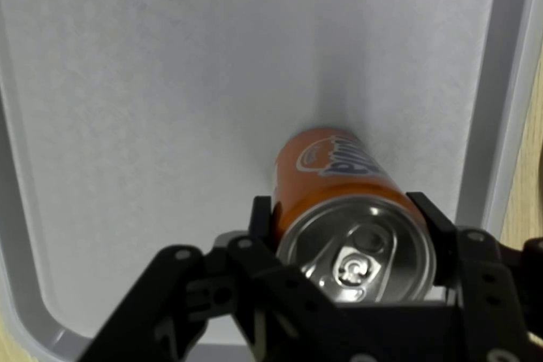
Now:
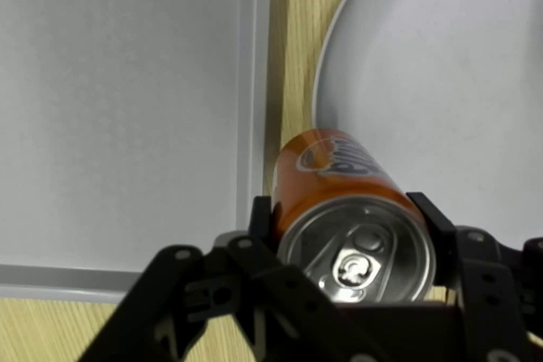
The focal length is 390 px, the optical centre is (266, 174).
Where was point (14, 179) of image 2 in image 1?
hidden
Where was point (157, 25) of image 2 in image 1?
[380, 69]
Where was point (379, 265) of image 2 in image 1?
moved
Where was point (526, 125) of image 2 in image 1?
out of view
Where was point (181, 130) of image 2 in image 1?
hidden
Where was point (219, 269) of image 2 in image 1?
on the gripper
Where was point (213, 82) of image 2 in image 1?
[439, 133]
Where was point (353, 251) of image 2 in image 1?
moved
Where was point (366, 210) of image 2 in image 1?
moved
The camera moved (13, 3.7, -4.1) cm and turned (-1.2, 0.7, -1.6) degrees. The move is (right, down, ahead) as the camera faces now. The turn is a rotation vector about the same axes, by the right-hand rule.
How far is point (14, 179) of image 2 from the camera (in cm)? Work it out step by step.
In image 1: hidden, so can't triangulate
Depth ≈ 29.1 cm
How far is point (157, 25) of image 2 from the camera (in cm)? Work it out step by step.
In image 1: (380, 69)
Lens distortion: small
Corrected for the turn = (380, 69) rotated by (1.2, -0.7, 1.6) degrees = (378, 64)
Parallax in x = 378 − 157 = 221 px
Pixels from centre = 378 − 266 = 112 px
Depth = (focal length × move right − pixels from centre × move ahead) ÷ parallax = (390 × 13 − 112 × (-4.1)) ÷ 221 = (5070 − (-459.2)) ÷ 221 = 5529.2 ÷ 221 = 25.0 cm
